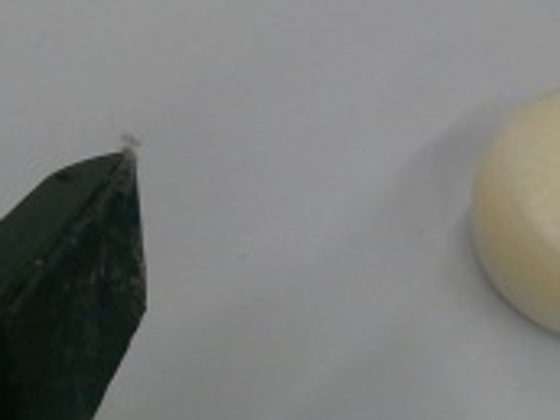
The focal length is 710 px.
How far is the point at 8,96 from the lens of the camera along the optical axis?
23.0cm

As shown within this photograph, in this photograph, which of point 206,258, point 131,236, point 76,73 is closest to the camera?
point 131,236

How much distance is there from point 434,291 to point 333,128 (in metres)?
0.062

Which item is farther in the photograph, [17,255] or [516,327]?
[516,327]

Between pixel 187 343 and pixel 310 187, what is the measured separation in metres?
0.058

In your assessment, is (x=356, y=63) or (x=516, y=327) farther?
(x=356, y=63)

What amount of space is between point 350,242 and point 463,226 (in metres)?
0.033

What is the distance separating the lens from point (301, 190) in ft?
0.684

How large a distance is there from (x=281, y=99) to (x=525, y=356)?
0.351ft

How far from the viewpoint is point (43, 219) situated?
0.082 m

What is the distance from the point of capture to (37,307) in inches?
2.85

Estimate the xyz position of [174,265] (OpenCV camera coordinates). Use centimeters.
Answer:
(-2.8, 1.5, 19.6)

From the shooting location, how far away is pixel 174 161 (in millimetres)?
215

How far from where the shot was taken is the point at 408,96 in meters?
0.228

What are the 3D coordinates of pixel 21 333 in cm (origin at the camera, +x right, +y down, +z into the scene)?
(-2.4, 1.2, 7.0)

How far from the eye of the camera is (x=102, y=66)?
237mm

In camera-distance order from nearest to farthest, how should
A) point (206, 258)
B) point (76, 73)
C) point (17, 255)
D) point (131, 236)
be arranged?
1. point (17, 255)
2. point (131, 236)
3. point (206, 258)
4. point (76, 73)

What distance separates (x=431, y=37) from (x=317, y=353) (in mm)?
122

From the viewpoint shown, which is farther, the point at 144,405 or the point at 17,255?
the point at 144,405

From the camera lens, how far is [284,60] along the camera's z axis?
23.7cm

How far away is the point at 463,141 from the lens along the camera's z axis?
0.712 feet

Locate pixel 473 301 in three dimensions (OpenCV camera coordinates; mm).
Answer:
(52, 24, 188)

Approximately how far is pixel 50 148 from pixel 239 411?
3.95 inches
